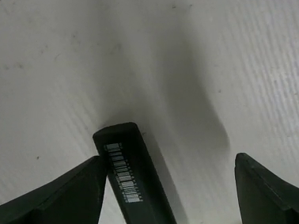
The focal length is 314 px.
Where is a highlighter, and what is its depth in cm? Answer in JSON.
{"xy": [141, 201], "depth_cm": 15.2}
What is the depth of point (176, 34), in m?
0.141
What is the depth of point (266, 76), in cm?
14.8
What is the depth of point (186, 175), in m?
0.166
